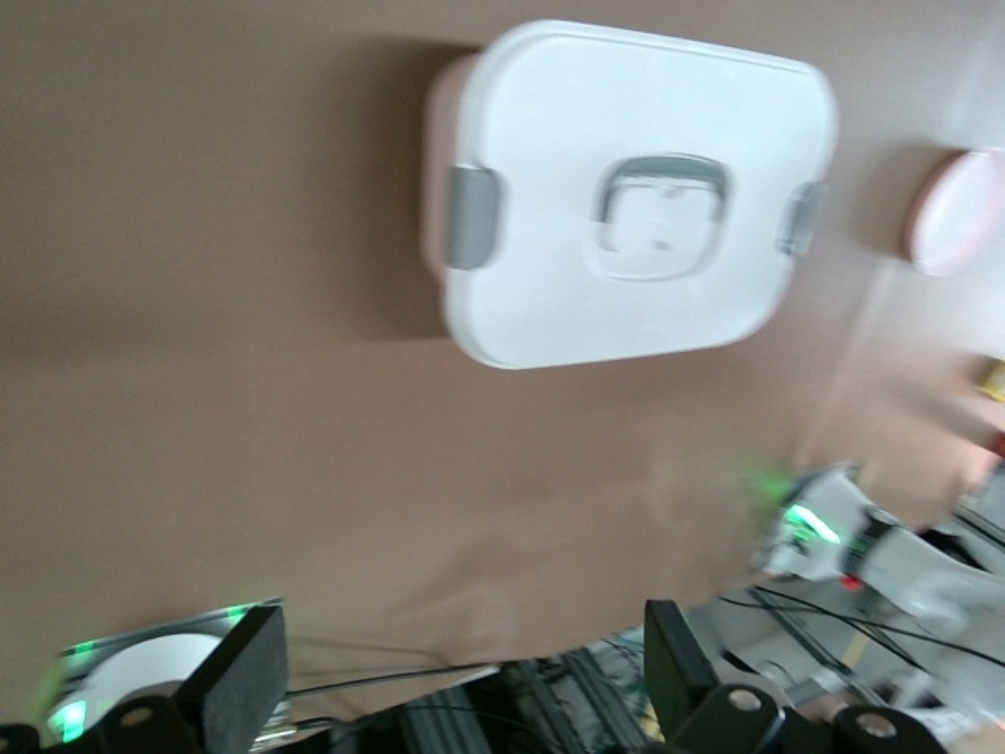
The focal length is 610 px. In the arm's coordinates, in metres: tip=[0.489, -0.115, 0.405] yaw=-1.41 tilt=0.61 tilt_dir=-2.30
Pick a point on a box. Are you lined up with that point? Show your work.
Box: pixel (628, 314)
Spot straight below the gripper: (284, 217)
Error right in the image ≈ 0.239 m
Error up in the image ≈ -0.074 m
Image right, in the arm's axes = (cos(yaw), sin(yaw)) = (cos(-1.41), sin(-1.41)) = (0.160, -0.987)
Image up, in the arm's axes = (-sin(yaw), cos(yaw)) = (0.987, 0.160)
Move = error right × image right + error up × image up = 0.239 × (0.160, -0.987) + (-0.074) × (0.987, 0.160) = (-0.035, -0.248) m
Goal = tip + move = (0.489, -0.115) + (-0.035, -0.248) = (0.454, -0.363) m
Distance to move = √((-0.035)² + (-0.248)²) = 0.250 m
Lined up (within 0.02 m)? 0.250 ≥ 0.02, so no
